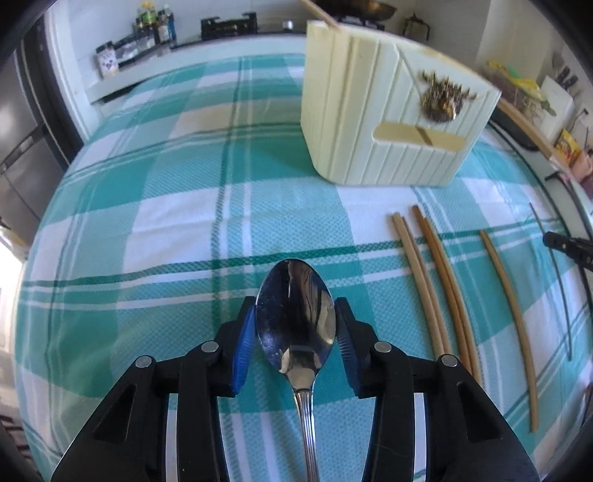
### What distance is the steel spoon @ column 295, row 315 from the camera at? Use cm.
10.0

### Hey, which is nearer the camera, the cream ribbed utensil holder @ column 386, row 111 or pixel column 339, row 412?
pixel column 339, row 412

### What's the distance between the cream ribbed utensil holder @ column 386, row 111 and the steel spoon @ column 295, row 315? Use cm.
13.8

